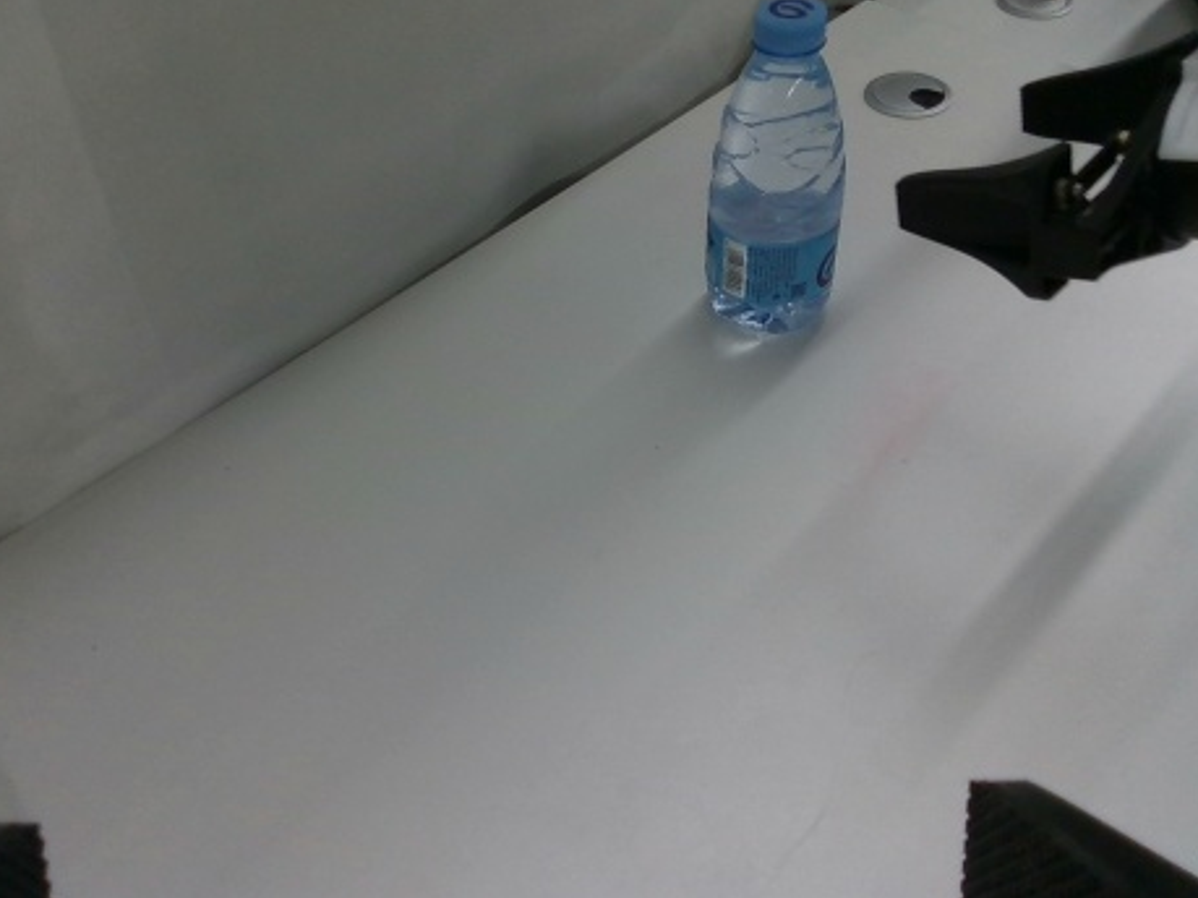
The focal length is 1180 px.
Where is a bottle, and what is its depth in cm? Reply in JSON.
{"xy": [773, 165], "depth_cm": 52.5}
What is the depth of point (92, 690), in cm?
49.3
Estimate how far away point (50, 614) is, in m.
0.516
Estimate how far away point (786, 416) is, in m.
0.549
